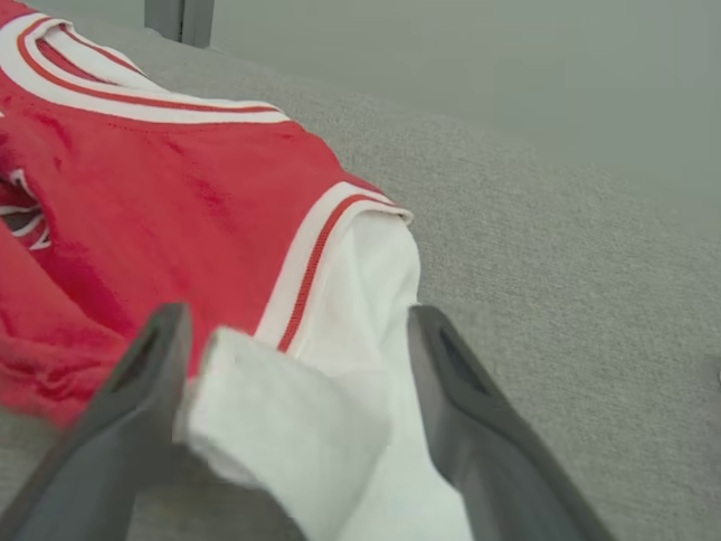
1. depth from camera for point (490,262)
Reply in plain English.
9.2 in from the camera.
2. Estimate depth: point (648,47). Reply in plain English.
Roughly 23.1 in from the viewpoint.
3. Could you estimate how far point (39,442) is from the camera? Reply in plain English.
The depth is 4.9 in.
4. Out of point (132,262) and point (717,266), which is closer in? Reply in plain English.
That's point (132,262).
